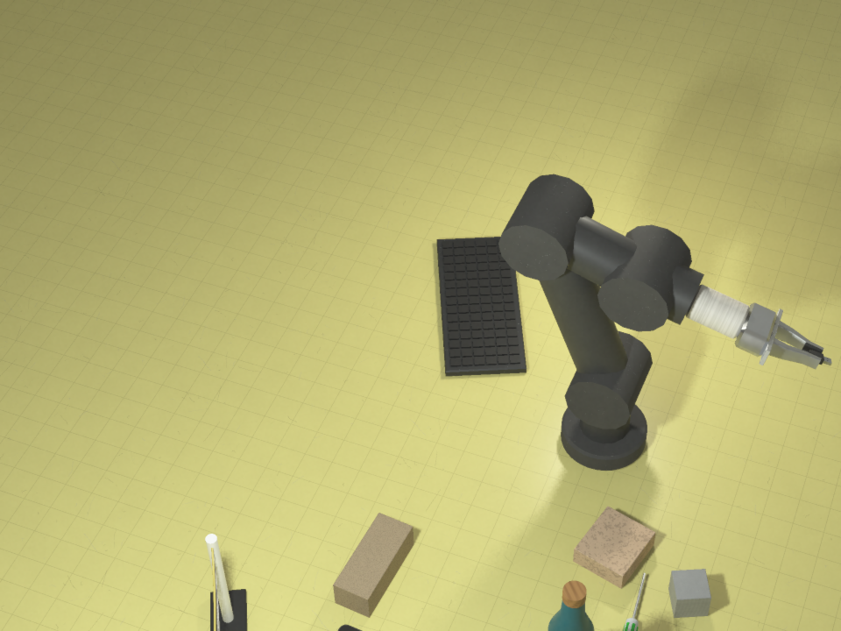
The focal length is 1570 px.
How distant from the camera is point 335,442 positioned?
243.3cm

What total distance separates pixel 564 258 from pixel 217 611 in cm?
65.3

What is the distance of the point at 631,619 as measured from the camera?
218.7 centimetres

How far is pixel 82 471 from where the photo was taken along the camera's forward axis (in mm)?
2406

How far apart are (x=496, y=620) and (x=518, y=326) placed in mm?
546

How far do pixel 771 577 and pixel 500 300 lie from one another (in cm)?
65.0

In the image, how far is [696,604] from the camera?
2.183 metres

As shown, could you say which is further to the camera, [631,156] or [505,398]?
[631,156]

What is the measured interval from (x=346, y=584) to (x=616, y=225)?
0.878 m

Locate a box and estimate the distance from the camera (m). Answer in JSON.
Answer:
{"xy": [373, 564], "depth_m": 2.222}

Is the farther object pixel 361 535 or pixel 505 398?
pixel 505 398

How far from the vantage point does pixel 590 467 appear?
2380mm

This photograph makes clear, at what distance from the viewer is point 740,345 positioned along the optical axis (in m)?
2.093

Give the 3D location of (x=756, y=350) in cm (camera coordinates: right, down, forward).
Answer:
(44.6, 4.6, 208.8)

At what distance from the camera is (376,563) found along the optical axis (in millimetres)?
2224

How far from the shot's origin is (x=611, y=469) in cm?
237.6

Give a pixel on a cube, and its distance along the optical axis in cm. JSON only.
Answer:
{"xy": [689, 593], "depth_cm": 217.8}

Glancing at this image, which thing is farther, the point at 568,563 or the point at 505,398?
the point at 505,398

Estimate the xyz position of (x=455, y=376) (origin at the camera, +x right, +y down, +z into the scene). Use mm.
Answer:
(55, 97, 2516)
